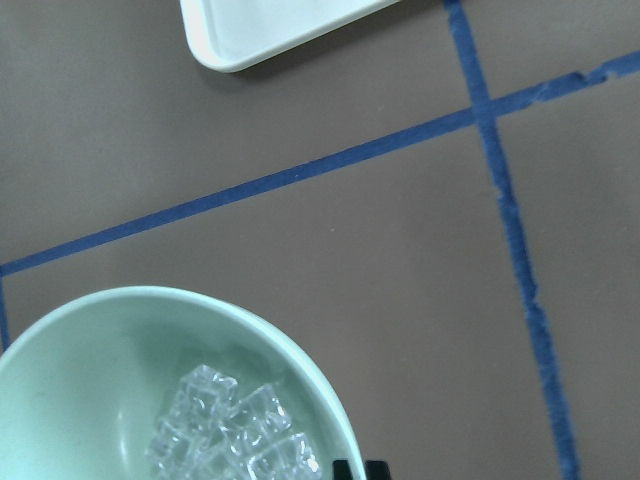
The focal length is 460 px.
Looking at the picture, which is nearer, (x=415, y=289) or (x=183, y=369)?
(x=183, y=369)

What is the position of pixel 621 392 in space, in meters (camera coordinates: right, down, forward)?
(0.147, 0.076, 0.226)

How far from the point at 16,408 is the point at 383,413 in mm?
183

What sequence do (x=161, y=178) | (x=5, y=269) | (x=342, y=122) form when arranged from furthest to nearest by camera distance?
1. (x=5, y=269)
2. (x=161, y=178)
3. (x=342, y=122)

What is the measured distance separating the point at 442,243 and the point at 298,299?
0.10 meters

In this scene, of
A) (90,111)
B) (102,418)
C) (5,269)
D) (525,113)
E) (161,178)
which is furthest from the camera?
(5,269)

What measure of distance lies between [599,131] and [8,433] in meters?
0.30

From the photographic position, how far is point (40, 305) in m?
0.38

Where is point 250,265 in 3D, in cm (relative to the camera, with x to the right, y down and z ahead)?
(-4.7, 1.8, 30.4)

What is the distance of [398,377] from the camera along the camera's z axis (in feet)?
0.87

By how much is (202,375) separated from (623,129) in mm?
232

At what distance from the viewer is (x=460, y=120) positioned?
0.26 metres

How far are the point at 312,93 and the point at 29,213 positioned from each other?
26.4cm

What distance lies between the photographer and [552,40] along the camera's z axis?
24.2cm

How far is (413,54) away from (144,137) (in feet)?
0.66

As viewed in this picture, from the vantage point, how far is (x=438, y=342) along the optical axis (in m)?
0.26

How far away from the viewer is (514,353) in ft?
0.80

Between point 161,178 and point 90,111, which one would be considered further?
point 90,111

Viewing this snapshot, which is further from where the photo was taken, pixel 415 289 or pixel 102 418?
pixel 415 289

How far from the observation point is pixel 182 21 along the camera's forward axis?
331 mm

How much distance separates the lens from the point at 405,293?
0.874 ft

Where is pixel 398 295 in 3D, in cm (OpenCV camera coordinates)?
(4.5, 3.3, 26.8)

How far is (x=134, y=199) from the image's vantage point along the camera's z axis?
1.123 feet
